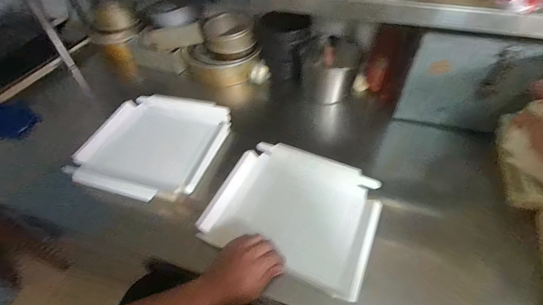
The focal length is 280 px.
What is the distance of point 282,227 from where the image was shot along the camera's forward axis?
0.607 metres

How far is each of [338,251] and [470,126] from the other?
49.3 centimetres

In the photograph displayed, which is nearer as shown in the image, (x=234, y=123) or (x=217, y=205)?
(x=217, y=205)

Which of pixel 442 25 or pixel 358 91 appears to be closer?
pixel 442 25

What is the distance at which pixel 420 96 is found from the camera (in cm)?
70.2

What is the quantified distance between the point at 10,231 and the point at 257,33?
1.138 m

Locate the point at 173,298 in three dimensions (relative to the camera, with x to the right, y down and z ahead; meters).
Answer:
(-0.160, 0.237, 0.450)

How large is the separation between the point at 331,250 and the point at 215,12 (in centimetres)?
79.4

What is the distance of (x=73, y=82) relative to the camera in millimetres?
1131

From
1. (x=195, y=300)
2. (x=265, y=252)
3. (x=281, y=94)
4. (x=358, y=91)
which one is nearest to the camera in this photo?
(x=195, y=300)

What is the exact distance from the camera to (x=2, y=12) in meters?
1.189

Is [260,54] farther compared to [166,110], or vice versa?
[260,54]

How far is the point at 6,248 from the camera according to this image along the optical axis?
1062mm

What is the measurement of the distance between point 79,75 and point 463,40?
132.1cm

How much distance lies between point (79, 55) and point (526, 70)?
56.27 inches

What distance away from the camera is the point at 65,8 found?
109.0 centimetres

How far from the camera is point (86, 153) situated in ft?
2.277

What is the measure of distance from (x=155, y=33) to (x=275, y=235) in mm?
735

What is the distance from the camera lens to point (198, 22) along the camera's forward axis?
0.877 m

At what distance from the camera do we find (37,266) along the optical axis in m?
1.149

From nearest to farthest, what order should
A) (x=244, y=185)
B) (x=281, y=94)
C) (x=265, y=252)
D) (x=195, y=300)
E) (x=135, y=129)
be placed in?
(x=195, y=300), (x=265, y=252), (x=244, y=185), (x=135, y=129), (x=281, y=94)

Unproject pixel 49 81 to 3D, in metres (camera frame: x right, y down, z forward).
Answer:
(-0.826, -0.264, 1.033)

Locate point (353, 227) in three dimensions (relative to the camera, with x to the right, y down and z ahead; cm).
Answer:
(17.0, 15.4, 57.3)
